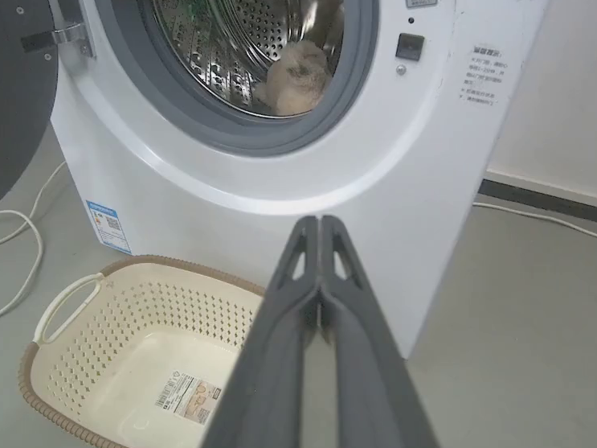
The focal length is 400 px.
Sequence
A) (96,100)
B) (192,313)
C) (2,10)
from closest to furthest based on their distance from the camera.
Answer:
(2,10)
(96,100)
(192,313)

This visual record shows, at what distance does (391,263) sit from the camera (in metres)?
0.502

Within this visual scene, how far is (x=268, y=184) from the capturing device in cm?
52.5

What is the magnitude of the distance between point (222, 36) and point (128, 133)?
350 millimetres

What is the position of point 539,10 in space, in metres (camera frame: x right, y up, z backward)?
(0.182, 0.161, -0.279)

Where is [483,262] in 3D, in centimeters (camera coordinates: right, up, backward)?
(38.8, -8.1, -81.7)

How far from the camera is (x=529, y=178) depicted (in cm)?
91.7

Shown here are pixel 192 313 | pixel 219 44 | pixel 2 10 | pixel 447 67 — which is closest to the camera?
pixel 447 67

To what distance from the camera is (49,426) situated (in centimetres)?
56.4

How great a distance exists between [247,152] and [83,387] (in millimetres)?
408

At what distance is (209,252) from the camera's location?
0.649 metres

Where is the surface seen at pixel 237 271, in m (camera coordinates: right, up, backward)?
(-0.100, -0.077, -0.647)

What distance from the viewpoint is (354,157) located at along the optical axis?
0.446 m

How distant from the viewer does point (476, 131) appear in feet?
1.163

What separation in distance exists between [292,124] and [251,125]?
0.081m

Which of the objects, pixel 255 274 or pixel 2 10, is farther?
pixel 255 274

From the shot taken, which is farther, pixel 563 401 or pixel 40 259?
pixel 40 259

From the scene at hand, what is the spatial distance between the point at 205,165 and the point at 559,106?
742 mm

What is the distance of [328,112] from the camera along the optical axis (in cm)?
42.4

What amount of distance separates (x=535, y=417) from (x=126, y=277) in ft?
2.140

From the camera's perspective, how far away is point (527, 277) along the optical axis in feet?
2.587

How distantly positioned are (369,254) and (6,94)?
1.550 ft

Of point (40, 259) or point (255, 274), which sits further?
point (40, 259)
